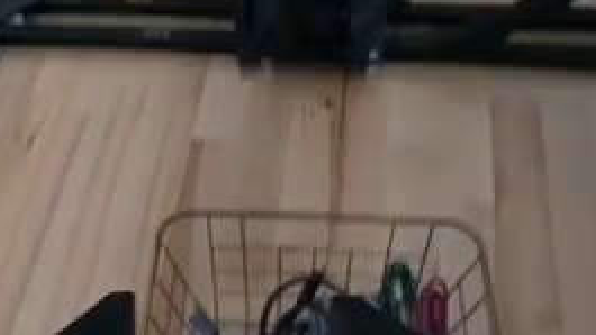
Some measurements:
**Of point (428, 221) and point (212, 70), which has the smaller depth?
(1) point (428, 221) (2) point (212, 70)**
(1)

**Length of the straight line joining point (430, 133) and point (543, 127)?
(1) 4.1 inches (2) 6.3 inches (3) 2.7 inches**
(1)

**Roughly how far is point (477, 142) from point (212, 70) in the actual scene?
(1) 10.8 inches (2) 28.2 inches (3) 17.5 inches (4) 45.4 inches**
(1)

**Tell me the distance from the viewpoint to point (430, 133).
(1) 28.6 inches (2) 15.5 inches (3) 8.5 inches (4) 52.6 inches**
(1)

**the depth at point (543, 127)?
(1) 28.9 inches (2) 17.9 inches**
(1)

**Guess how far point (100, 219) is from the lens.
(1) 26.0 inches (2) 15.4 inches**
(1)

